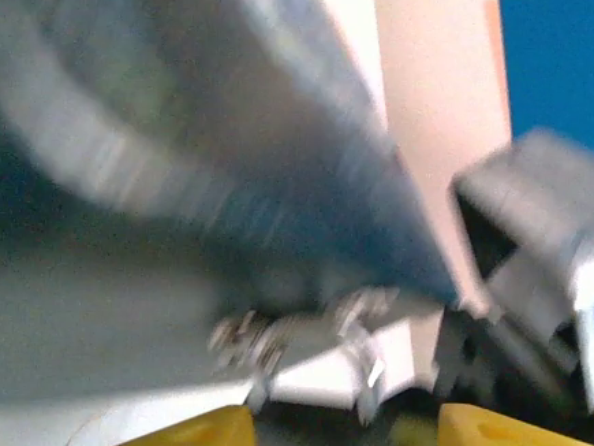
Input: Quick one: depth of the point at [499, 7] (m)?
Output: Looks like 0.590 m.
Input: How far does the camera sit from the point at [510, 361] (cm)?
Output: Looks like 14.3 cm.
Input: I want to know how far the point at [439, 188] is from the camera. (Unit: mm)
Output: It's about 631 mm away.
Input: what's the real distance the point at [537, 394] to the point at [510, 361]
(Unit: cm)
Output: That's roughly 1.3 cm.
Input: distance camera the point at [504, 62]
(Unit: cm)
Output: Looks like 59.2 cm.
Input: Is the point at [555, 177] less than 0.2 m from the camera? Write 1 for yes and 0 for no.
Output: 1
